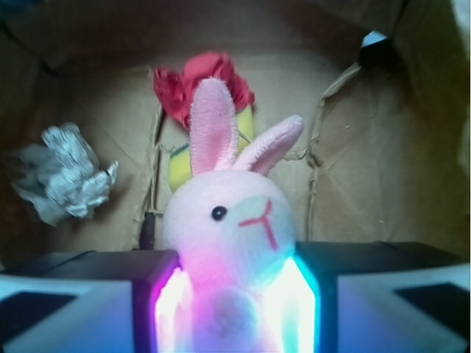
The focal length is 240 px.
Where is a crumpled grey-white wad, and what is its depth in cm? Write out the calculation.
Position in the image: (62, 181)
Edges: (31, 202), (91, 147)
Apparent span = sqrt((91 - 31)^2 + (202 - 147)^2) = 81 px
Actual span: about 4.6 cm
Distance from the camera = focal length * actual span / apparent span = 240 * 4.6 / 81 = 13.6 cm
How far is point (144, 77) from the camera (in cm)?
17.8
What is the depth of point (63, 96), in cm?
17.9
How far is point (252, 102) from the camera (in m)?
0.162
